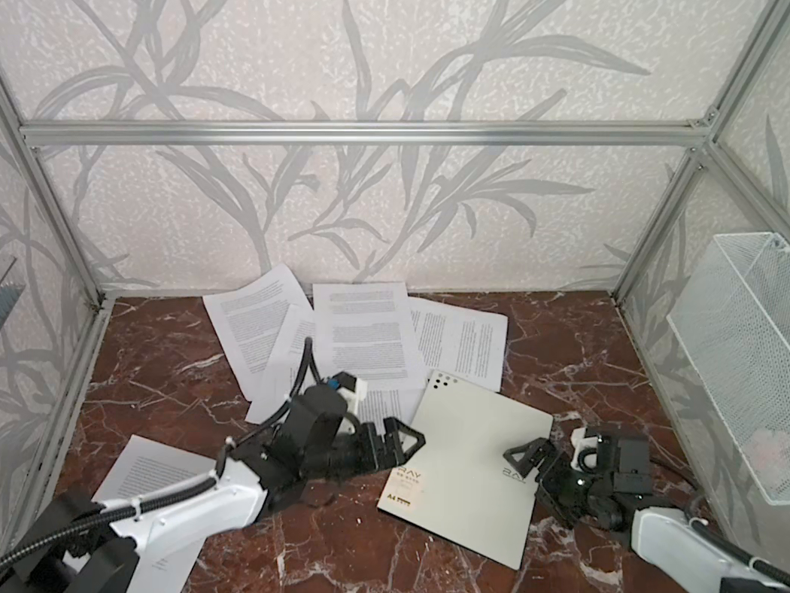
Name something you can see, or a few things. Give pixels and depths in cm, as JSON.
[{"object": "printed sheet", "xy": [252, 311], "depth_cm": 121.5}]
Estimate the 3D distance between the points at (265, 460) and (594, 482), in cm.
46.1
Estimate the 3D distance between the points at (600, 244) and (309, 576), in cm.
90.3
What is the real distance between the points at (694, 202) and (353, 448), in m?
0.83
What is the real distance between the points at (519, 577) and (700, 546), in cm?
36.0
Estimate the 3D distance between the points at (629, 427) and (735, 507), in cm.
20.3
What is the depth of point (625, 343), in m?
1.16
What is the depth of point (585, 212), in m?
1.13
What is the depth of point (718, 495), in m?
0.99
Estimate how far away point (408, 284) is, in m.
1.26
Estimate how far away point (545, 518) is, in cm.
91.5
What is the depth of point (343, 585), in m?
0.85
